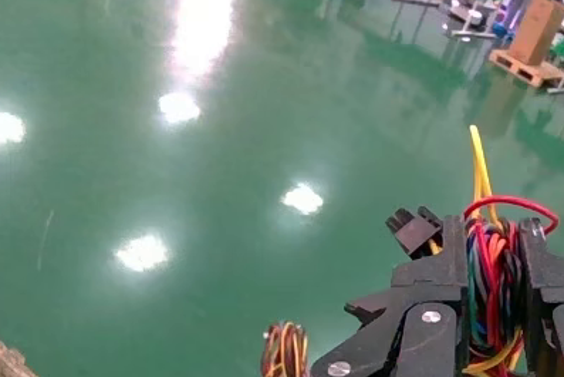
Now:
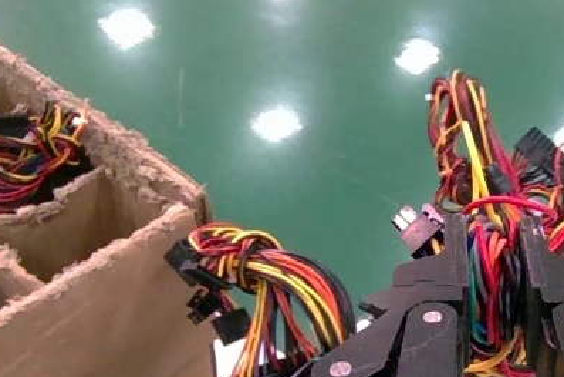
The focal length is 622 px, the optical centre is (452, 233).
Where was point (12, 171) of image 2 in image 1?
out of view
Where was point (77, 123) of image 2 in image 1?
out of view
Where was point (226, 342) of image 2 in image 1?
out of view
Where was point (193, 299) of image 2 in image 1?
out of view
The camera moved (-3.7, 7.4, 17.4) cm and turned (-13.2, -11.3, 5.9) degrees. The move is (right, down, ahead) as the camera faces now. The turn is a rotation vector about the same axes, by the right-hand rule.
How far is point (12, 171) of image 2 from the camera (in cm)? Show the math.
Match in image 1: out of view, so can't triangulate
Depth by eye ≈ 41.0 cm
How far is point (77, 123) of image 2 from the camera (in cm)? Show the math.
Match in image 1: out of view, so can't triangulate
Depth by eye ≈ 42.0 cm
